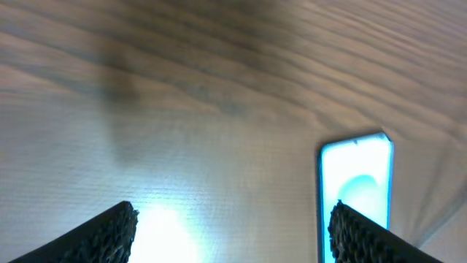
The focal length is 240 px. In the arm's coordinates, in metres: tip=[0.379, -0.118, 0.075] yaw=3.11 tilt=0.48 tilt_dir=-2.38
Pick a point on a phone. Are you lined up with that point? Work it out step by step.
Phone: at (354, 164)
Going straight down, the gripper lands at: (197, 167)
Offset right in the picture ≈ 0.130 m
Offset up in the picture ≈ -0.005 m
Picture right, in the arm's axes = (cos(yaw), sin(yaw)) = (cos(3.11), sin(3.11)) = (-1.000, 0.032)
Picture up, in the arm's axes = (-sin(yaw), cos(yaw)) = (-0.032, -1.000)
Move = offset right * picture right + offset up * picture up = 0.130 * (-1.000, 0.032) + (-0.005) * (-0.032, -1.000) = (-0.130, 0.009) m
Target = tip + move = (0.379, -0.118) + (-0.130, 0.009) = (0.249, -0.109) m
Distance to move = sqrt((-0.130)^2 + 0.009^2) = 0.130 m
Lined up (within 0.02 m)? 0.130 >= 0.02, so no
